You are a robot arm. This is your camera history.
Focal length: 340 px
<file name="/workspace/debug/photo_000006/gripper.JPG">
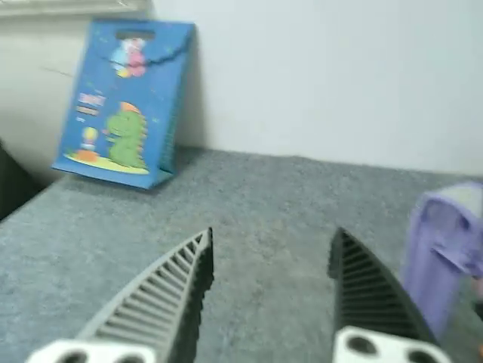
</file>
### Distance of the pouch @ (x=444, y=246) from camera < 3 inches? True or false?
false

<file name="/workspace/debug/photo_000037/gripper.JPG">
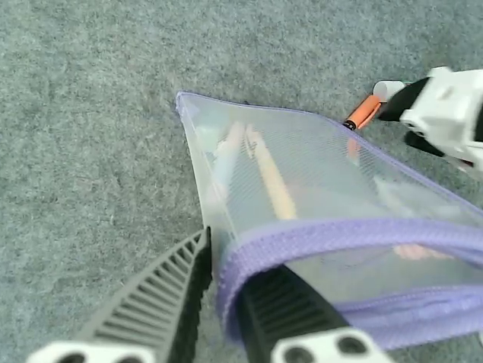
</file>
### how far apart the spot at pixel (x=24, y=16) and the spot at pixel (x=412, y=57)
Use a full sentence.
As the crow flies, the spot at pixel (x=24, y=16) to the spot at pixel (x=412, y=57) is 14 inches.

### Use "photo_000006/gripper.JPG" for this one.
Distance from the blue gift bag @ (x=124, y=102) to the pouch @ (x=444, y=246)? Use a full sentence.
From the pouch @ (x=444, y=246) to the blue gift bag @ (x=124, y=102) it is 19 inches.

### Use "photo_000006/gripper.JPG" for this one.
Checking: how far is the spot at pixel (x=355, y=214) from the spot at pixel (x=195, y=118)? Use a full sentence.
From the spot at pixel (x=355, y=214) to the spot at pixel (x=195, y=118) it is 13 inches.

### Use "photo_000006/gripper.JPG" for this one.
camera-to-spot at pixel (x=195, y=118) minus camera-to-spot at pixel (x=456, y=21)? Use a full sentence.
The additional distance from the camera to the spot at pixel (x=195, y=118), beyond the spot at pixel (x=456, y=21), is 8 inches.

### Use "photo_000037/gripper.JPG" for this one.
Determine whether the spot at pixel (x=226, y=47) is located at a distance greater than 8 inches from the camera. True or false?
true

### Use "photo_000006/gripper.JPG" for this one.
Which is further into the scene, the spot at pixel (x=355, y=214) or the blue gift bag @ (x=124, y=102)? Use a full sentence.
Of the spot at pixel (x=355, y=214) and the blue gift bag @ (x=124, y=102), the camera is farther from the blue gift bag @ (x=124, y=102).

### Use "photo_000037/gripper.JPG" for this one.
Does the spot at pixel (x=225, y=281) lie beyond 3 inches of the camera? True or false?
true

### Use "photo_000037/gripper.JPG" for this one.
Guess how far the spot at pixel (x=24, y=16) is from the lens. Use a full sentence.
The range from the camera to the spot at pixel (x=24, y=16) is 10 inches.

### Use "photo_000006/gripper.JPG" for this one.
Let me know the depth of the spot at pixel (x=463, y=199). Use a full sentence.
Measured from the camera, the spot at pixel (x=463, y=199) is 6 inches away.

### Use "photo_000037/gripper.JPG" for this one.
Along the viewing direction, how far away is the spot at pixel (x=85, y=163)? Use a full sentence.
In camera coordinates, the spot at pixel (x=85, y=163) has a depth of 10 inches.

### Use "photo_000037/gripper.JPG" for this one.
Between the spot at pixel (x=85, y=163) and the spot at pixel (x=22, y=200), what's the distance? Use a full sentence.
A string stretched from the spot at pixel (x=85, y=163) to the spot at pixel (x=22, y=200) would measure 2 inches.

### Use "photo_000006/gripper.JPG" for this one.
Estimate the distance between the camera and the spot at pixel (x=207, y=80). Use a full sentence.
Measured from the camera, the spot at pixel (x=207, y=80) is 23 inches away.

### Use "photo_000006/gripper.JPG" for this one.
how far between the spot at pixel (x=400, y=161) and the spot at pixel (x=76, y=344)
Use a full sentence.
The direct distance between the spot at pixel (x=400, y=161) and the spot at pixel (x=76, y=344) works out to 22 inches.

